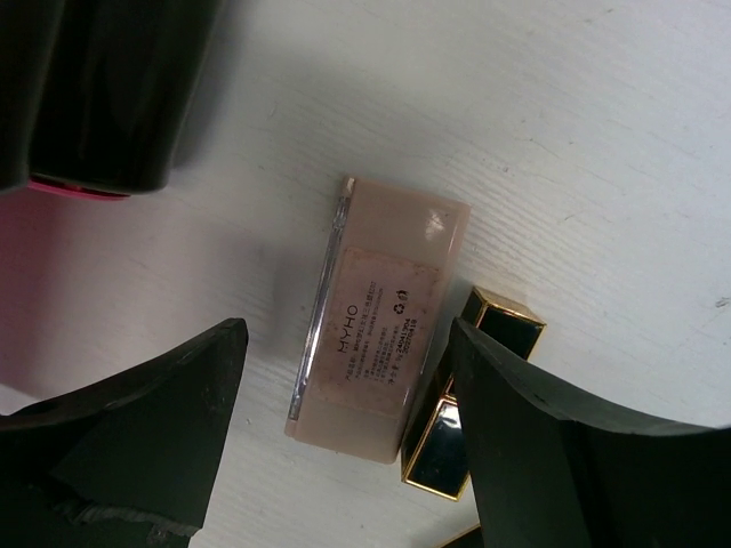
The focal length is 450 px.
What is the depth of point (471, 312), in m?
0.159
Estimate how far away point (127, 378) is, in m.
0.092
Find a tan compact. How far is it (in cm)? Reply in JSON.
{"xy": [394, 242], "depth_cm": 15.6}
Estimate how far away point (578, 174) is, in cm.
15.7
